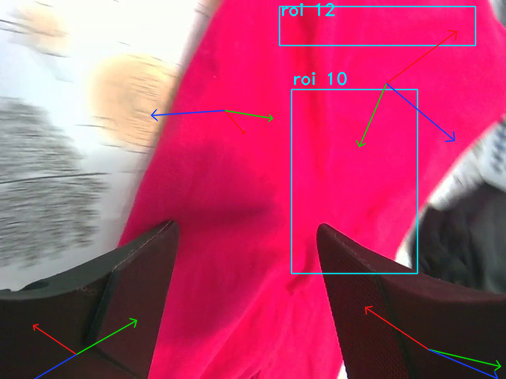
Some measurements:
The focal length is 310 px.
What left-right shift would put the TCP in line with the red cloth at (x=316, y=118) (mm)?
Right by 41 millimetres.
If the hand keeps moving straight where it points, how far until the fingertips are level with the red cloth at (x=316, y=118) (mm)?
66 millimetres.
